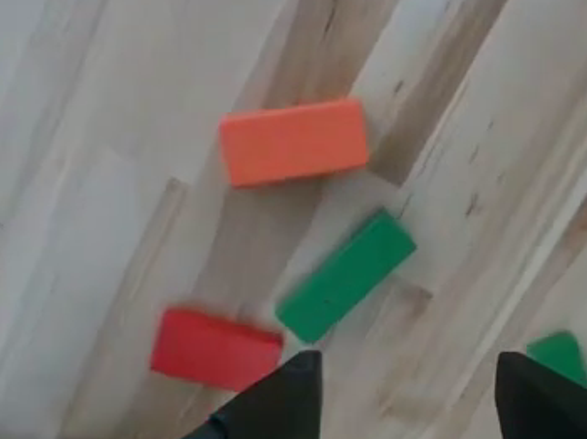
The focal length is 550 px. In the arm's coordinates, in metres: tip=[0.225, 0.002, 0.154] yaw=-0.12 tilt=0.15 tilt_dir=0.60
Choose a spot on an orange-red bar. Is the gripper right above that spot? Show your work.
Orange-red bar: pixel (294, 139)
Where the gripper would land: (354, 243)
Gap right in the picture ≈ -0.026 m
Gap up in the picture ≈ 0.049 m
Picture right, in the arm's axes = (cos(yaw), sin(yaw)) = (cos(-0.12), sin(-0.12)) = (0.993, -0.120)
Picture up, in the arm's axes = (-sin(yaw), cos(yaw)) = (0.120, 0.993)
Move = gap right · picture right + gap up · picture up = -0.026 · (0.993, -0.120) + 0.049 · (0.120, 0.993) = (-0.020, 0.052) m
Goal = tip + move = (0.225, 0.002) + (-0.020, 0.052) = (0.205, 0.054) m
Distance to move = √((-0.020)² + 0.052²) = 0.056 m
Lined up (within 0.02 m)? 0.056 ≥ 0.02, so no
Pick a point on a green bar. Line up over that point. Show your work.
Green bar: pixel (346, 275)
Where the gripper would land: (354, 243)
Gap right in the picture ≈ -0.004 m
Gap up in the picture ≈ -0.016 m
Picture right, in the arm's axes = (cos(yaw), sin(yaw)) = (cos(-0.12), sin(-0.12)) = (0.993, -0.120)
Picture up, in the arm's axes = (-sin(yaw), cos(yaw)) = (0.120, 0.993)
Move = gap right · picture right + gap up · picture up = -0.004 · (0.993, -0.120) + (-0.016) · (0.120, 0.993) = (-0.006, -0.015) m
Goal = tip + move = (0.225, 0.002) + (-0.006, -0.015) = (0.219, -0.013) m
Distance to move = √((-0.006)² + (-0.015)²) = 0.016 m
Lined up to begin with (within 0.02 m)? 0.016 < 0.02, so yes
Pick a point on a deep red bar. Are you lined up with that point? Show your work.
Deep red bar: pixel (217, 347)
Where the gripper would land: (354, 243)
Gap right in the picture ≈ -0.068 m
Gap up in the picture ≈ -0.051 m
Picture right, in the arm's axes = (cos(yaw), sin(yaw)) = (cos(-0.12), sin(-0.12)) = (0.993, -0.120)
Picture up, in the arm's axes = (-sin(yaw), cos(yaw)) = (0.120, 0.993)
Move = gap right · picture right + gap up · picture up = -0.068 · (0.993, -0.120) + (-0.051) · (0.120, 0.993) = (-0.074, -0.042) m
Goal = tip + move = (0.225, 0.002) + (-0.074, -0.042) = (0.151, -0.040) m
Distance to move = √((-0.074)² + (-0.042)²) = 0.085 m
Lined up (within 0.02 m)? 0.085 ≥ 0.02, so no
